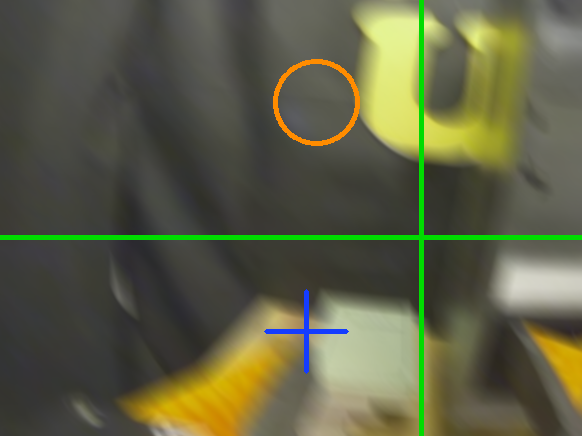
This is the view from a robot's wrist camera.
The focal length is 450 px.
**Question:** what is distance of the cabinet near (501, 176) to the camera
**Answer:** approx. 38.2 cm

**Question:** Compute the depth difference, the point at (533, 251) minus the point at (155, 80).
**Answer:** approx. -35.3 cm

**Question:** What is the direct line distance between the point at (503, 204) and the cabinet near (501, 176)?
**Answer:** approx. 3.5 cm

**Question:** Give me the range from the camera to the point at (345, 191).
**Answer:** approx. 86.9 cm

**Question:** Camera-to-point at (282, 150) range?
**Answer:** approx. 87.7 cm

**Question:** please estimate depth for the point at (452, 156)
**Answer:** approx. 79.4 cm

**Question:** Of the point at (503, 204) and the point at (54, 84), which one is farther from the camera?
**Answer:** the point at (54, 84)

